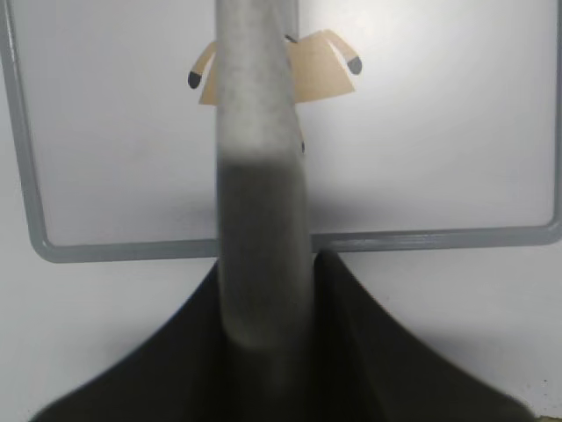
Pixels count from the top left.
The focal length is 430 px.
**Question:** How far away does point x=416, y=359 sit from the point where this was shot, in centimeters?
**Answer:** roughly 6.9 cm

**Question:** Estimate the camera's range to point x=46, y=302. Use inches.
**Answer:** roughly 8.3 in

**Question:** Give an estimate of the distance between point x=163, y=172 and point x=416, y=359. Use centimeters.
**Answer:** roughly 14.3 cm

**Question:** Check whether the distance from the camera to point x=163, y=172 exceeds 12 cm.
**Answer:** yes

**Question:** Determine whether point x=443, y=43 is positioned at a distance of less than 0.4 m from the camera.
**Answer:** yes

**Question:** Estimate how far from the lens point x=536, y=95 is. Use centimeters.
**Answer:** roughly 16.2 cm

